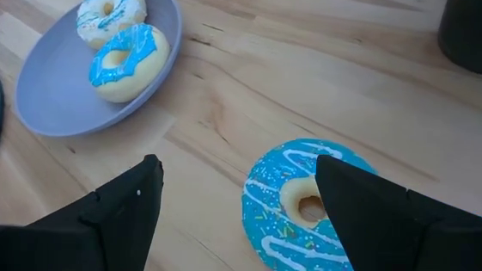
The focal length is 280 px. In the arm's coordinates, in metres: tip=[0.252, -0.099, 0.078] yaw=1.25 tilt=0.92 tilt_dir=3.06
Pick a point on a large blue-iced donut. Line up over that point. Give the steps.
Large blue-iced donut: at (287, 218)
Spot straight below the gripper: (263, 203)
Offset right in the picture ≈ 0.012 m
Offset up in the picture ≈ -0.010 m
Picture right, in the arm's axes = (cos(yaw), sin(yaw)) = (cos(1.25), sin(1.25)) = (0.315, 0.949)
Picture up, in the arm's axes = (-sin(yaw), cos(yaw)) = (-0.949, 0.315)
Move = offset right × picture right + offset up × picture up = 0.012 × (0.315, 0.949) + (-0.010) × (-0.949, 0.315) = (0.013, 0.008) m
Target = tip + move = (0.252, -0.099) + (0.013, 0.008) = (0.265, -0.091) m
Length of the move = √(0.013² + 0.008²) = 0.015 m
Lined up already (within 0.02 m)? 0.015 < 0.02, so yes
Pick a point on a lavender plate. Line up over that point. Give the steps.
Lavender plate: at (51, 98)
Spot straight below the gripper: (263, 203)
Offset right in the picture ≈ -0.220 m
Offset up in the picture ≈ 0.129 m
Picture right, in the arm's axes = (cos(yaw), sin(yaw)) = (cos(1.25), sin(1.25)) = (0.315, 0.949)
Picture up, in the arm's axes = (-sin(yaw), cos(yaw)) = (-0.949, 0.315)
Move = offset right × picture right + offset up × picture up = -0.220 × (0.315, 0.949) + 0.129 × (-0.949, 0.315) = (-0.192, -0.168) m
Target = tip + move = (0.252, -0.099) + (-0.192, -0.168) = (0.060, -0.267) m
Length of the move = √((-0.192)² + (-0.168)²) = 0.255 m
Lined up already (within 0.02 m)? 0.255 ≥ 0.02, so no
